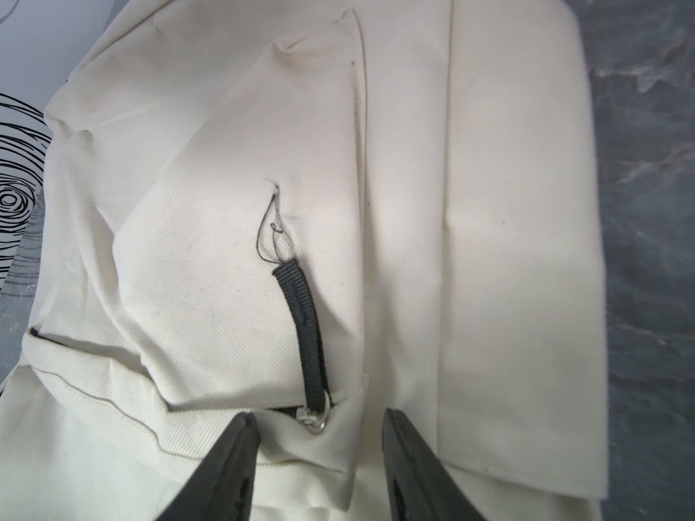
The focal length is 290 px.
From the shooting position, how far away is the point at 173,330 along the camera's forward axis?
0.11m

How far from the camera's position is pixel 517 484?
0.10 m

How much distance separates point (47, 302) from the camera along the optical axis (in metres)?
0.16

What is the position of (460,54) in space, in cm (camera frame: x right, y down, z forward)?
(4.1, -7.2, 11.4)

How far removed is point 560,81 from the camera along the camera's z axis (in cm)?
10.5

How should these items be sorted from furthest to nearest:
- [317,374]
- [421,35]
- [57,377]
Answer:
[57,377]
[421,35]
[317,374]

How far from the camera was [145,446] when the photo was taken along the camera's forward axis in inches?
4.62

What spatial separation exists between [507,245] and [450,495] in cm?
7.2

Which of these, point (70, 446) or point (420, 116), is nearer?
point (420, 116)

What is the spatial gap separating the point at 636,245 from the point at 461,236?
0.06m

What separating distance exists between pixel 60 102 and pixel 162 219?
14.9 cm

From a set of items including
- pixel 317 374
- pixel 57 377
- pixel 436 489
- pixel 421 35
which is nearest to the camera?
pixel 436 489

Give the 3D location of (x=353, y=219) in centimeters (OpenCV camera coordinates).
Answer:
(0.2, -1.4, 10.7)

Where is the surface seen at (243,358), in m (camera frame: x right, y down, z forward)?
(-0.039, 0.034, 0.105)

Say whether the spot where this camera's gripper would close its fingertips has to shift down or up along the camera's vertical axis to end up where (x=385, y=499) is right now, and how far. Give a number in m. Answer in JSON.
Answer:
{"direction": "down", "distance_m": 0.027}

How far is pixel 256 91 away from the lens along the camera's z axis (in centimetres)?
12.8

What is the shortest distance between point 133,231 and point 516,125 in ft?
0.52

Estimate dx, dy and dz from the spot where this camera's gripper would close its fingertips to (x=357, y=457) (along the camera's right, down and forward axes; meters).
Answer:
(0.012, 0.010, 0.002)

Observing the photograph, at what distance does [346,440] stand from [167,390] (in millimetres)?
70

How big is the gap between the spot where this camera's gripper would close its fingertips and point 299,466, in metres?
0.01

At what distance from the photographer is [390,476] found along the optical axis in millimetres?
89

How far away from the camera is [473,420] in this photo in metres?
0.10

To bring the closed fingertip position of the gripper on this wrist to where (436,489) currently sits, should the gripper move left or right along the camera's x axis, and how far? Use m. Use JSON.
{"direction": "right", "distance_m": 0.028}

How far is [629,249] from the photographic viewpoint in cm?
10.8

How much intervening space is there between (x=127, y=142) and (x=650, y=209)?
0.818 ft

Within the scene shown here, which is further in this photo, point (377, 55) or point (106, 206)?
point (106, 206)
